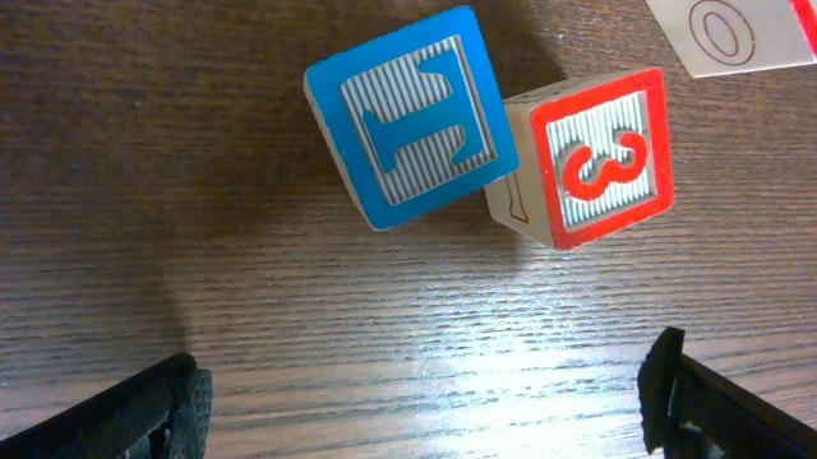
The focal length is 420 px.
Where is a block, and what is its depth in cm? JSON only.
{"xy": [404, 96], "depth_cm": 6.9}
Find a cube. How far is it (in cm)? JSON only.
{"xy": [733, 37], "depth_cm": 9.7}
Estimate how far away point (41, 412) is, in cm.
9.7
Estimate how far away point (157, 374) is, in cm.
7.7
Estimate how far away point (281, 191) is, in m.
0.098
